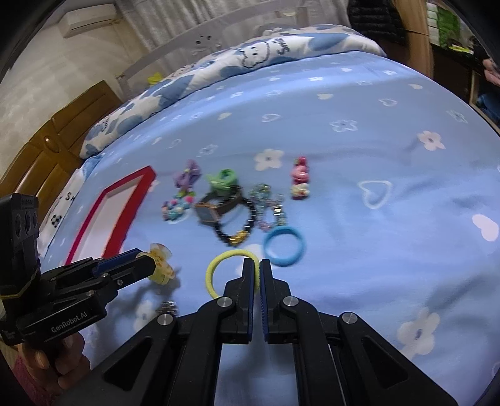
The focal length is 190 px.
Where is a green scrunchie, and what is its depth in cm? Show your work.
Location: (226, 178)
Edge pixels: (211, 187), (237, 178)
Size in pixels = sqrt((237 - 211)^2 + (187 - 178)^2) = 28 px
Actual size ≈ 3.7 cm
Depth = focal length * actual size / size in pixels = 190 * 3.7 / 28 = 25.1 cm
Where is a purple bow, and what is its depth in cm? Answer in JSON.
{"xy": [184, 179], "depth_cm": 27.5}
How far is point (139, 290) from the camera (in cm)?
19.0
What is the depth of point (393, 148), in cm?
19.2
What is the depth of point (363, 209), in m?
0.161
